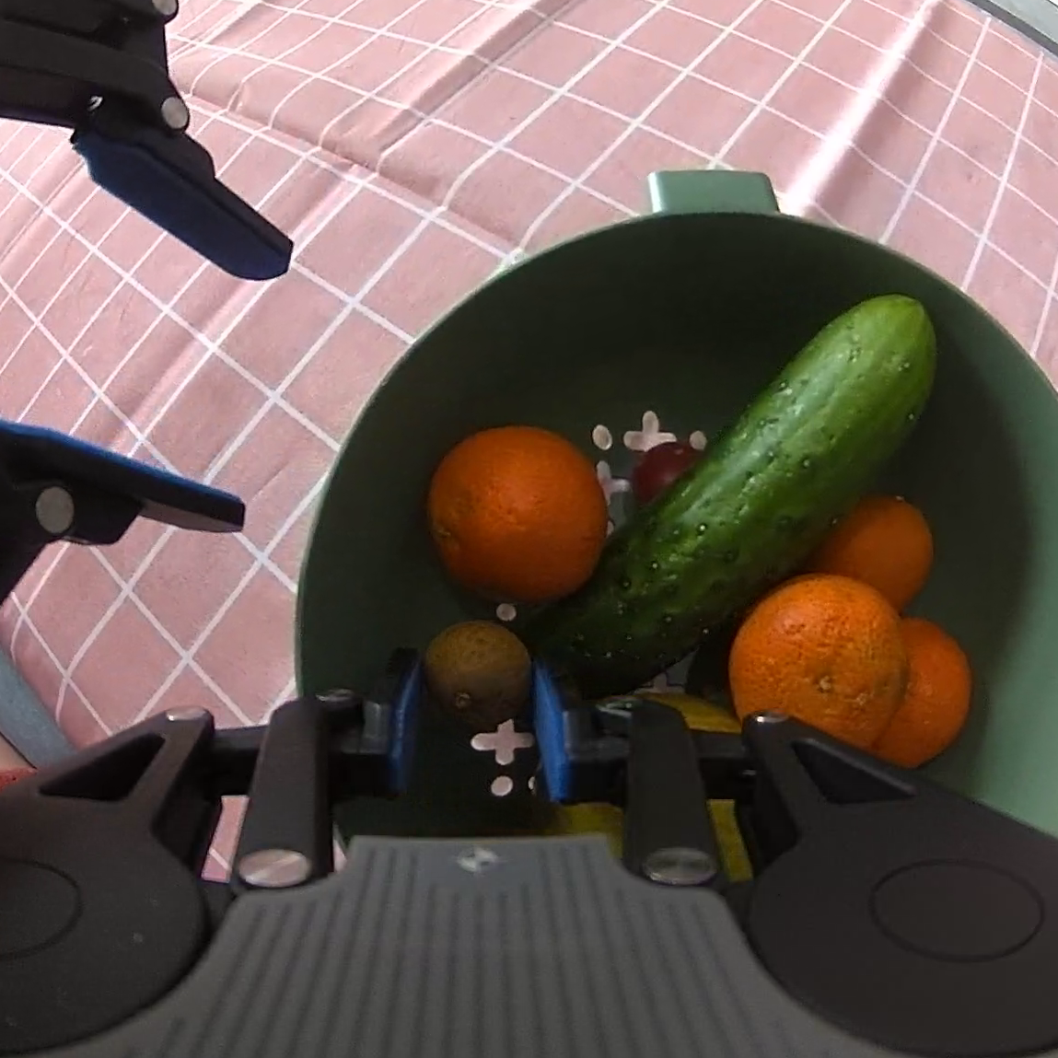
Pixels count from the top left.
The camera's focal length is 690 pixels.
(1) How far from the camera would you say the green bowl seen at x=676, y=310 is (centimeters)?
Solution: 17.4 centimeters.
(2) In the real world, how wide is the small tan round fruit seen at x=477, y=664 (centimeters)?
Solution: 2.5 centimeters.
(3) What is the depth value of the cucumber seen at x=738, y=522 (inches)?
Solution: 5.9 inches.
